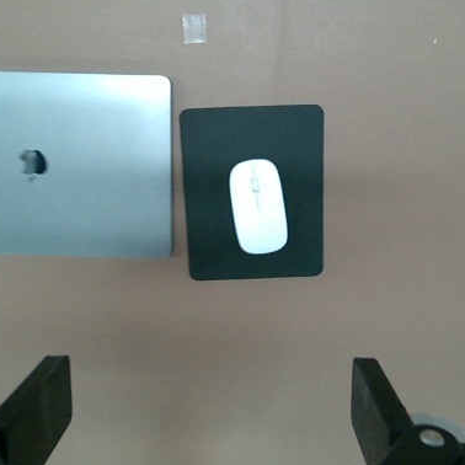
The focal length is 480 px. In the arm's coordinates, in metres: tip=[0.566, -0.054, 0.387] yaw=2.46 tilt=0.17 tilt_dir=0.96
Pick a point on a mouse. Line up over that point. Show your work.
Mouse: at (256, 186)
Going straight down, the gripper lands at: (228, 156)
Offset right in the picture ≈ 0.031 m
Offset up in the picture ≈ -0.032 m
Picture right, in the arm's axes = (cos(yaw), sin(yaw)) = (cos(2.46), sin(2.46)) = (-0.777, 0.630)
Picture up, in the arm's axes = (-sin(yaw), cos(yaw)) = (-0.630, -0.777)
Move = offset right · picture right + offset up · picture up = 0.031 · (-0.777, 0.630) + (-0.032) · (-0.630, -0.777) = (-0.004, 0.044) m
New position = tip + move = (0.566, -0.054) + (-0.004, 0.044) = (0.562, -0.010) m
Distance to move = √((-0.004)² + 0.044²) = 0.044 m
Lined up before moving (within 0.02 m)? 0.044 ≥ 0.02, so no
